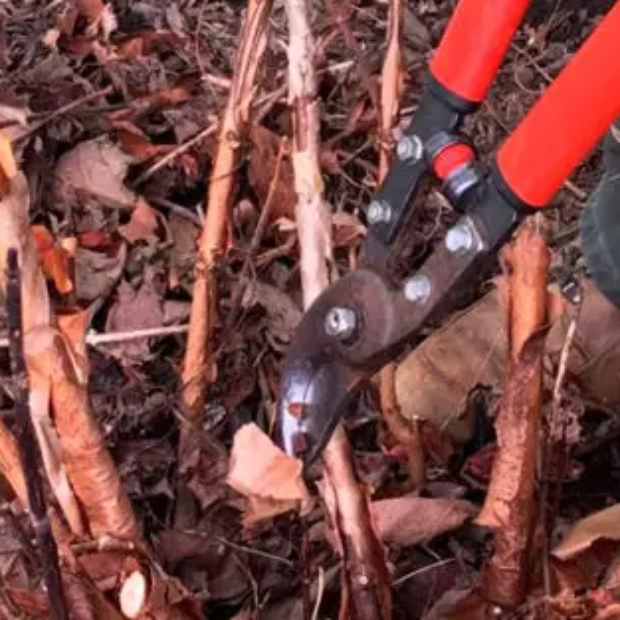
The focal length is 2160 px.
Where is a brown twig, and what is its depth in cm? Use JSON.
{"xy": [218, 208], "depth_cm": 144.2}
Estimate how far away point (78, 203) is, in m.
1.791
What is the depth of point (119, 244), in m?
1.763
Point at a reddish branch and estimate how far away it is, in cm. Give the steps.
Location: (519, 426)
Endpoints: (504, 605), (531, 220)
Span in the image = √((531 - 504)² + (605 - 220)²) = 386 px
Physical span ≈ 23.0 cm
Depth = focal length × physical span / span in the image = 2160 × 23.0 / 386 = 128.7 cm
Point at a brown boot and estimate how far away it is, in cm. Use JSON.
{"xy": [615, 349], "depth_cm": 167.4}
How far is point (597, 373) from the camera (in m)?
1.664
